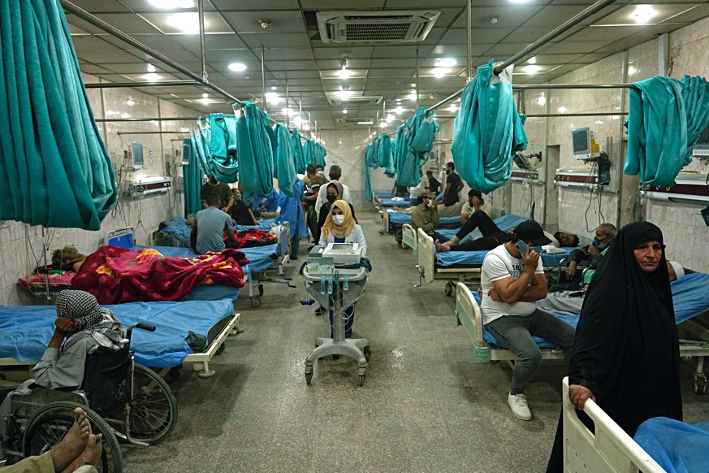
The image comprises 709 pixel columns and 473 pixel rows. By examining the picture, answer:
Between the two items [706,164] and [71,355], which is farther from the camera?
[706,164]

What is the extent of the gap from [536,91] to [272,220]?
5.58 metres

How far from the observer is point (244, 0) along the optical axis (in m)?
4.54

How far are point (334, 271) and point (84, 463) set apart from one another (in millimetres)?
2218

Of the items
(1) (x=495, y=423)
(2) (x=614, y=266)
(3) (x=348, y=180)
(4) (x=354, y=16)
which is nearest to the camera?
(2) (x=614, y=266)

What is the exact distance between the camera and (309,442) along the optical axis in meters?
3.29

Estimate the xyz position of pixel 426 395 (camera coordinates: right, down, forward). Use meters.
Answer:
(0.56, 1.22, 3.92)

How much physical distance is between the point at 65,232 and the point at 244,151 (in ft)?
9.48

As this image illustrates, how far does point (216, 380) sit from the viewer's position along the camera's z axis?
167 inches

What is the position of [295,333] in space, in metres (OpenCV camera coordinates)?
(-0.62, 1.02, 5.34)

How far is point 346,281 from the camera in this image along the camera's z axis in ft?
13.2

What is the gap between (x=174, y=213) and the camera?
432 inches

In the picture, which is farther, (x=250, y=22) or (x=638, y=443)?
(x=250, y=22)

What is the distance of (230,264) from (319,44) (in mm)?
2907

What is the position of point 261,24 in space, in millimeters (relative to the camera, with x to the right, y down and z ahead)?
(-966, -2188, 5250)

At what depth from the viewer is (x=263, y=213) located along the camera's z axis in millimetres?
10453

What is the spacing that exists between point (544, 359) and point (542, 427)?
0.48 metres

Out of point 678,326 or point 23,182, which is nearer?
point 23,182

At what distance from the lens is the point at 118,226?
823 centimetres

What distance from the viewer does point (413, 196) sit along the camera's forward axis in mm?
12891

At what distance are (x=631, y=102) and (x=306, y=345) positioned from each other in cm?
350

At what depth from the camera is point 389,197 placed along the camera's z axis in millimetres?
15961

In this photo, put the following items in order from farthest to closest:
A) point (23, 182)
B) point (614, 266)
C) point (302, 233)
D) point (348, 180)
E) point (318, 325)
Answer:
point (348, 180) → point (302, 233) → point (318, 325) → point (614, 266) → point (23, 182)
